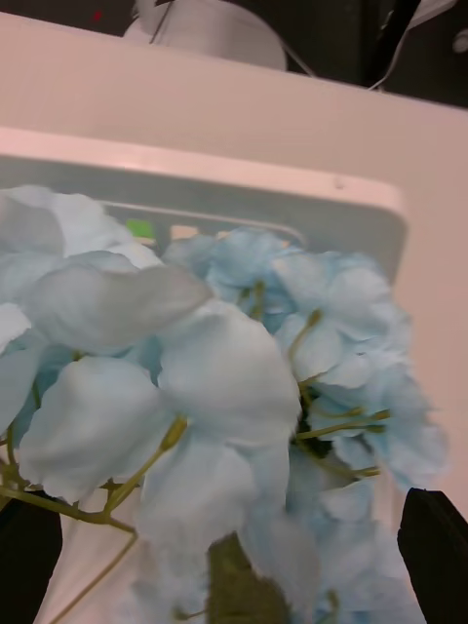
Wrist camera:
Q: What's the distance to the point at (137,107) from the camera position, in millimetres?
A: 325 millimetres.
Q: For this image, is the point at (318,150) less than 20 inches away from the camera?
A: Yes.
